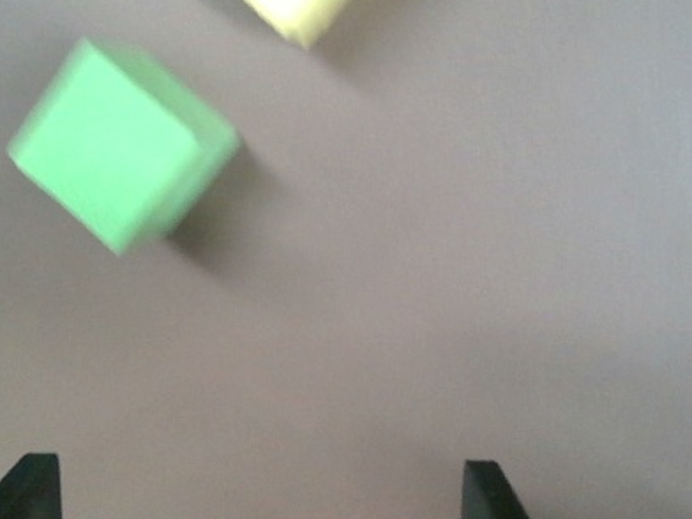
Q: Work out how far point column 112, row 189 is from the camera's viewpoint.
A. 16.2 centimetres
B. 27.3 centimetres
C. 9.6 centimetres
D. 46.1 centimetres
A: B
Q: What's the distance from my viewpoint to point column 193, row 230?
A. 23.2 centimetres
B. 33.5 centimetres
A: B
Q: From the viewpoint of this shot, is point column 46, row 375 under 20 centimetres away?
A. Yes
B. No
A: B
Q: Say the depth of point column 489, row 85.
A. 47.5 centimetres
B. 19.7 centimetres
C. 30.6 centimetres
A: C
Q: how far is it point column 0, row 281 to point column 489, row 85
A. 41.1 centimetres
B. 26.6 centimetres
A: B
